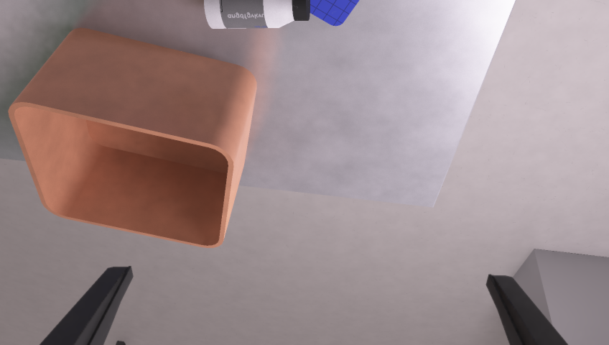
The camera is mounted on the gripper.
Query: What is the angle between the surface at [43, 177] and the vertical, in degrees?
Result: 0
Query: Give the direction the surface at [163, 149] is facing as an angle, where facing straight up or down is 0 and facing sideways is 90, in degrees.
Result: 0
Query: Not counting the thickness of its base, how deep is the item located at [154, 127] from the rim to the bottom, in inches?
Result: 4.8
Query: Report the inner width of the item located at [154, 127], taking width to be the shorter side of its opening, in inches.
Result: 7.2
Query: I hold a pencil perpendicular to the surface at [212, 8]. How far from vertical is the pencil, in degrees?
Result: 21
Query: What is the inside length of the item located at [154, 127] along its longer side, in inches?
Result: 8.3
